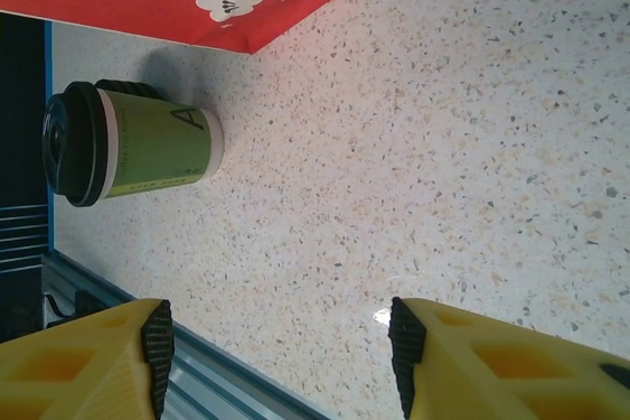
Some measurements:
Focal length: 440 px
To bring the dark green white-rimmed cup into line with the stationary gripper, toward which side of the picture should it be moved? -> Right
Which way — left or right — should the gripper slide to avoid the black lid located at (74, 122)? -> Right
